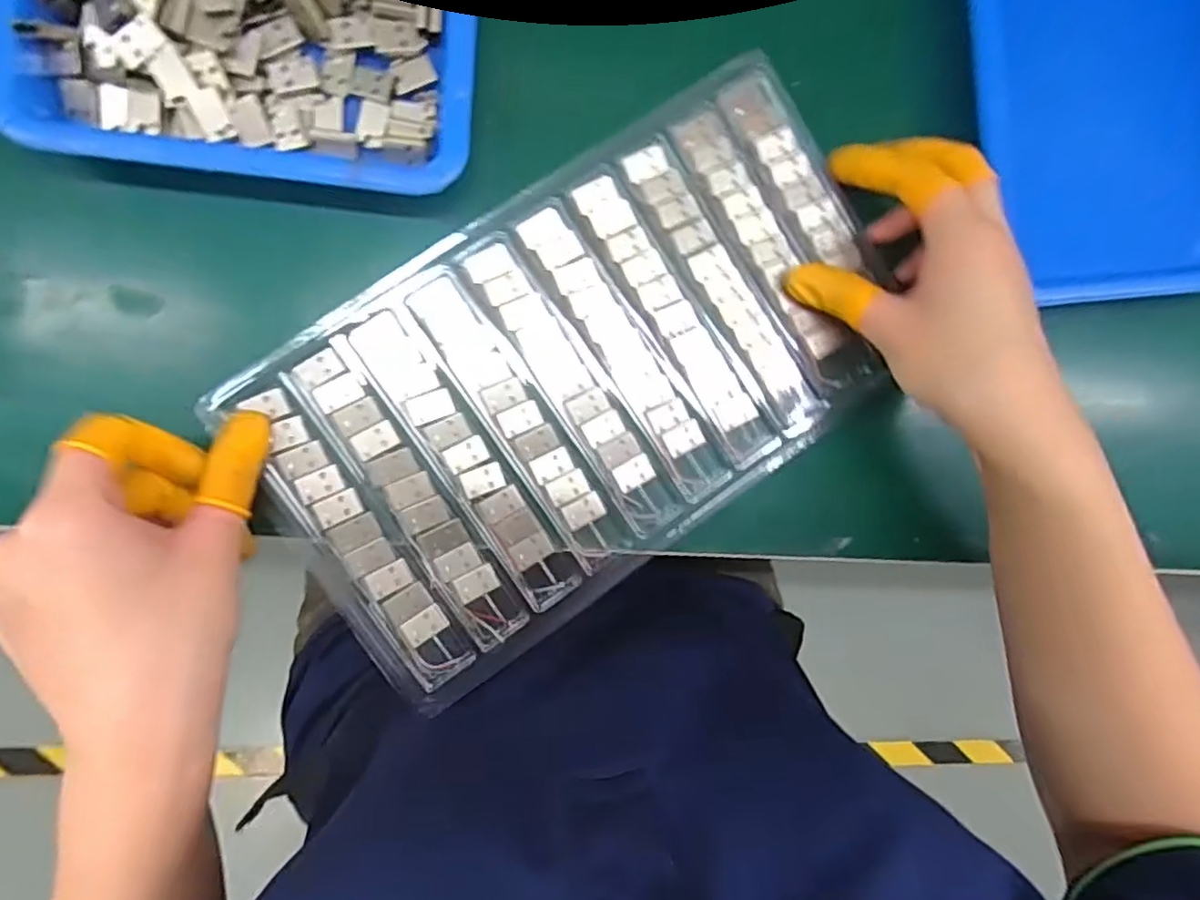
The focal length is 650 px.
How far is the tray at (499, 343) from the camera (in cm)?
29.0
